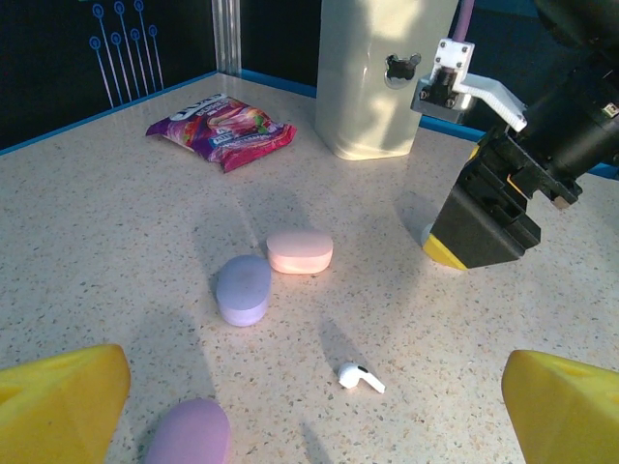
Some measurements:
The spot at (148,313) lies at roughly 0.290 m from the camera.
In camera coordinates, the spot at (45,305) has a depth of 0.288 m.
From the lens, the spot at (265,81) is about 0.766 m away.
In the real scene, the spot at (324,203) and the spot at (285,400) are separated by 0.229 m, point to point.
